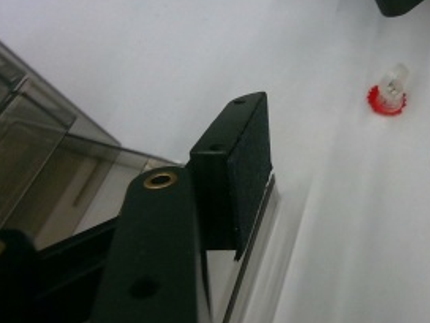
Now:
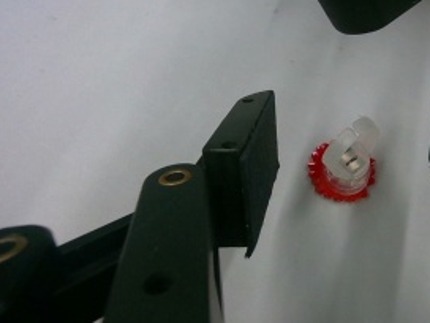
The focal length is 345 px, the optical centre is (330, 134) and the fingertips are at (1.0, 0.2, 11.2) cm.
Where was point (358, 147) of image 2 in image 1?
[396, 83]
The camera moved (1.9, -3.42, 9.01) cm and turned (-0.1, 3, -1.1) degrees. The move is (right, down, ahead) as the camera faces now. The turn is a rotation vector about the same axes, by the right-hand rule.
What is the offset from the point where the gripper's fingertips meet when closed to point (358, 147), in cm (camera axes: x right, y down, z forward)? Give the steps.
In image 1: (396, 83)
Lens distortion: small
With the camera's turn undone = (396, 83) rotated by (0.1, -3, 1.1) degrees = (378, 84)
Shift in y = 84 - 147 = -63 px
Pixels from centre = 84 - 134 = -50 px
Depth = (focal length * move down - pixels from centre * move ahead) / shift = (345 * (-3.42) - (-50) * 9.01) / (-63) = (-1179.9 - (-450.5)) / (-63) = -729.4 / (-63) = 11.6 cm
Right of the camera = (x - centre x) * depth / focal length = (358 - 330) * 11.6 / 345 = 0.9 cm
Down from the camera = (y - centre y) * depth / focal length = (147 - 134) * 11.6 / 345 = 0.4 cm
From the fingertips = (right, down, depth) - fingertips = (0.9, 0.4, 11.6) - (1.0, 0.2, 11.2) = (-0.1, 0.2, 0.4) cm
Between the fingers? yes
